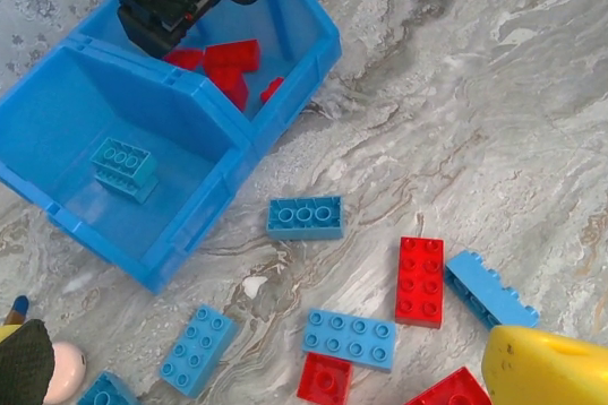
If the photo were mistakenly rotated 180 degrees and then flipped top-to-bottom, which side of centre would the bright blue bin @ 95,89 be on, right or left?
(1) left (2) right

2

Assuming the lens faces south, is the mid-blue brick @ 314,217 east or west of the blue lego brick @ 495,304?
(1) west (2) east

2

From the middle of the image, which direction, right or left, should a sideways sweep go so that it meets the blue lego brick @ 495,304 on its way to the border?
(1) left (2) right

2

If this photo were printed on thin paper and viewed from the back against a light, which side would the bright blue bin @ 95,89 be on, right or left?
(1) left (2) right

2

